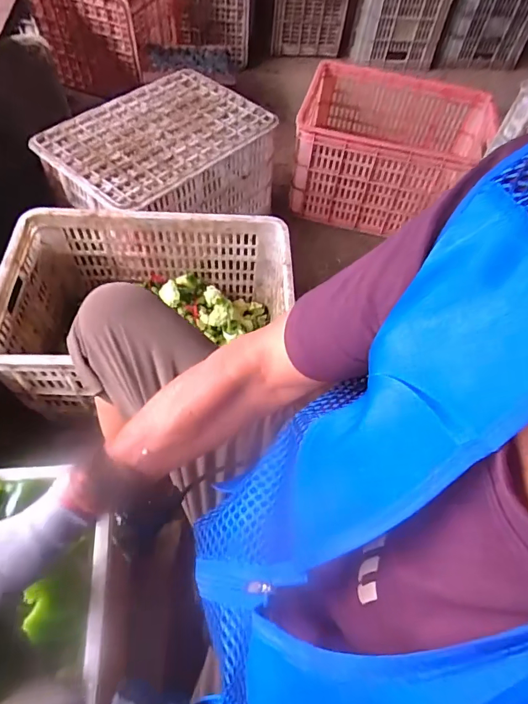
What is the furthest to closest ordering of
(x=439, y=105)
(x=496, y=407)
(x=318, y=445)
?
(x=439, y=105)
(x=318, y=445)
(x=496, y=407)

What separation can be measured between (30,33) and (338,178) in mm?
930

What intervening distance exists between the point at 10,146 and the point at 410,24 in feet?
5.365

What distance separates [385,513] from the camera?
0.655 feet

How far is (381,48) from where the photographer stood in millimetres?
1833

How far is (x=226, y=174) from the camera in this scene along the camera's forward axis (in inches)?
42.76

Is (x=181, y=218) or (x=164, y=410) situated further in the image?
(x=181, y=218)

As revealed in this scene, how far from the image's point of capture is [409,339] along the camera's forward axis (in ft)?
0.763

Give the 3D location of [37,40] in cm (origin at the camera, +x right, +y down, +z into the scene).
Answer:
(-63.1, -86.6, 122.2)

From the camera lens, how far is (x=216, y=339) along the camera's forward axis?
1012 mm

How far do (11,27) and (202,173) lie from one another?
694 millimetres

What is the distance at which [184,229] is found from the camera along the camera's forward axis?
91.6 cm

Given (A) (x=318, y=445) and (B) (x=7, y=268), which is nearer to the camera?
(A) (x=318, y=445)

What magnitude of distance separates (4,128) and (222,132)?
672 mm

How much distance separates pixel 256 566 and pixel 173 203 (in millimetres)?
884

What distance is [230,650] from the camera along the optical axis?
285 mm

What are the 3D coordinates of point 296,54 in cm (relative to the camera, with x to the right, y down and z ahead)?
(14.5, -131.3, 193.9)

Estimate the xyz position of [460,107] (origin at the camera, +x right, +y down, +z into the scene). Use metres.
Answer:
(0.582, -0.722, 1.298)

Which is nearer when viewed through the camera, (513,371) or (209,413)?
(513,371)

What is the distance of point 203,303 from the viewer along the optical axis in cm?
104.5

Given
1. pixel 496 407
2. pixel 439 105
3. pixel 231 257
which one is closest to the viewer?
pixel 496 407

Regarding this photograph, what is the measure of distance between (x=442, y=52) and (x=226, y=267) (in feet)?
5.075

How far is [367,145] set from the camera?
1105mm
